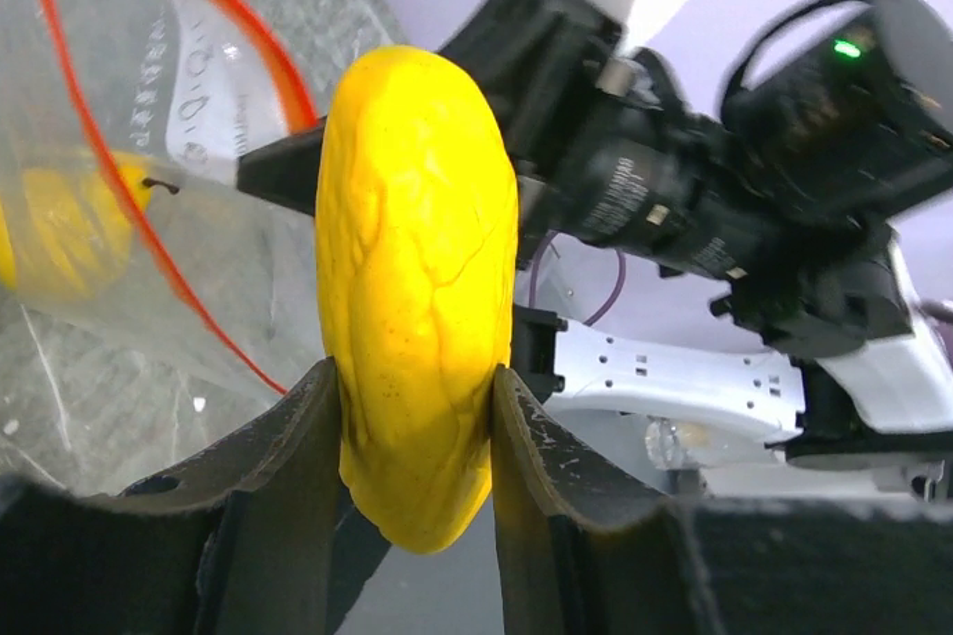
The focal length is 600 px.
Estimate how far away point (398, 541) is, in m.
0.150
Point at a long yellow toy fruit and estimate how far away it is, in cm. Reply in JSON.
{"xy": [417, 189], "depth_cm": 11.7}
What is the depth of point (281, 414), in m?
0.106
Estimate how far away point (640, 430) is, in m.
0.822
